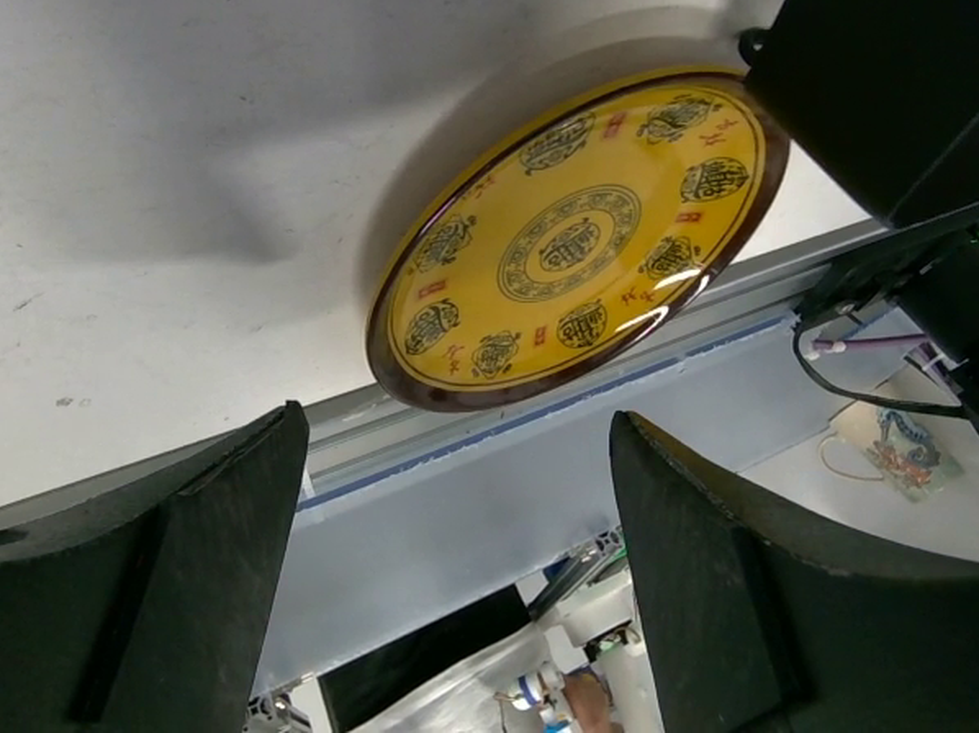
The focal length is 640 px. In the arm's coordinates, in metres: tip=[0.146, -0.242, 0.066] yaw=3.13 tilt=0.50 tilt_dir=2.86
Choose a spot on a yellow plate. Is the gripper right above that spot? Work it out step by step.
Yellow plate: at (585, 229)
Where the gripper would land: (383, 282)
Gap right in the image: about 0.073 m
Gap up in the image: about -0.026 m (measured parallel to the ground, though from here the point appears above the landing spot)
Image right, in the arm's axes = (cos(yaw), sin(yaw)) = (cos(3.13), sin(3.13)) = (-1.000, 0.012)
Image up, in the arm's axes = (-sin(yaw), cos(yaw)) = (-0.012, -1.000)
Move = gap right * image right + gap up * image up = 0.073 * (-1.000, 0.012) + (-0.026) * (-0.012, -1.000) = (-0.073, 0.027) m
New position = tip + move = (0.146, -0.242) + (-0.073, 0.027) = (0.073, -0.215) m
Distance to move = sqrt((-0.073)^2 + 0.027^2) = 0.078 m
Lined up (within 0.02 m)? 0.078 >= 0.02, so no
